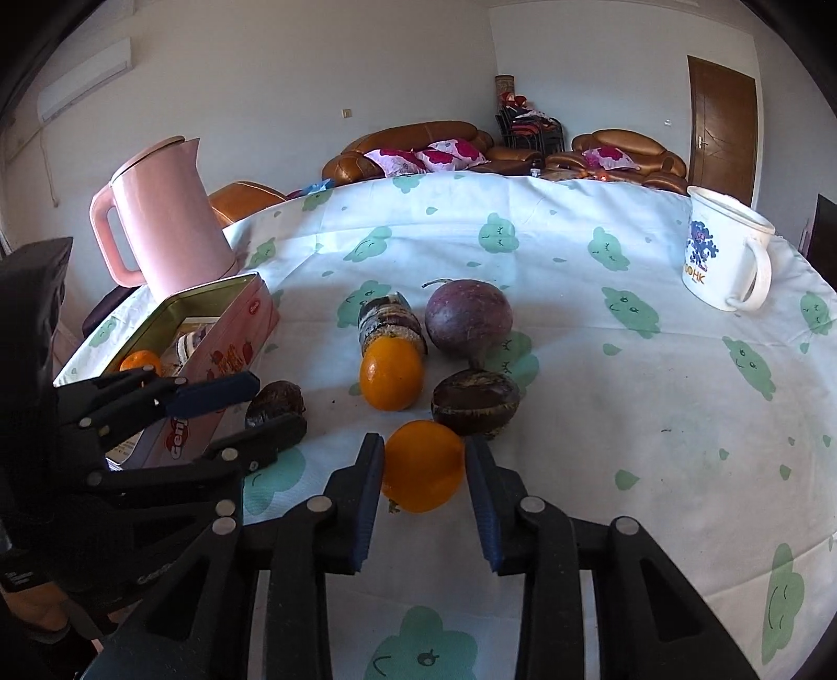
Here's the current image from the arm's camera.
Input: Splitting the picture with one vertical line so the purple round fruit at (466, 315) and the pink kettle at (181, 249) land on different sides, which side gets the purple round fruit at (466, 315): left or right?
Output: right
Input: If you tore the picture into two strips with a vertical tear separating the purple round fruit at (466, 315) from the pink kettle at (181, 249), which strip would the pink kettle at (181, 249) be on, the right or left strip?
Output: left
